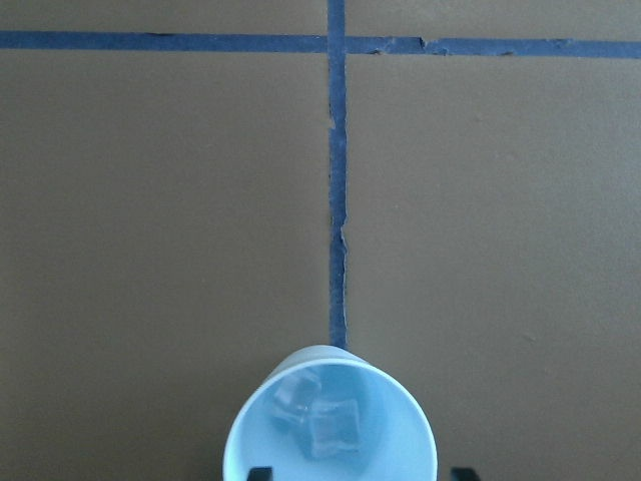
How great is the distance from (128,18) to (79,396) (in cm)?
20.4

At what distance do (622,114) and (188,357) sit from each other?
27.9 cm

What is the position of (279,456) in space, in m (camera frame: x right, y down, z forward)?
(-0.020, 0.106, 0.225)

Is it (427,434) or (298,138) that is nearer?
(427,434)

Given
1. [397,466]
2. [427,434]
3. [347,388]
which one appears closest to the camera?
[427,434]

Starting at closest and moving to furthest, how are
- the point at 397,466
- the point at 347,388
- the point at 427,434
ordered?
1. the point at 427,434
2. the point at 397,466
3. the point at 347,388

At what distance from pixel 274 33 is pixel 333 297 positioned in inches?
5.86

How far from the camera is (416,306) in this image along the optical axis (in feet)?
0.83

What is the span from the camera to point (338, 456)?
0.23m

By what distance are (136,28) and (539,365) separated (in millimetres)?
289

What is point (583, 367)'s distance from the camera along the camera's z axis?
0.846 ft

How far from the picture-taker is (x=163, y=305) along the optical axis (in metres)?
0.25

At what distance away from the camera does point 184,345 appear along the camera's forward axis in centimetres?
24.7

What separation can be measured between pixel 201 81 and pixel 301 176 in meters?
0.07

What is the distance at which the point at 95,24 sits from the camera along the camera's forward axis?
251 mm

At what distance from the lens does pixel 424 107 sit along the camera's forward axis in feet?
0.85

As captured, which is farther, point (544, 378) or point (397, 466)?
point (544, 378)

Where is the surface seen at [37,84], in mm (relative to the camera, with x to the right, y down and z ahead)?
(-153, -83, 248)

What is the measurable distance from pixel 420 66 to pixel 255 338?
0.17 meters

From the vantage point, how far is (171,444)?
0.24 meters

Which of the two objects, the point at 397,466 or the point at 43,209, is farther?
the point at 43,209

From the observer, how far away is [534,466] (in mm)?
254

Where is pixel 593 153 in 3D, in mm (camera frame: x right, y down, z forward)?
(155, -49, 263)
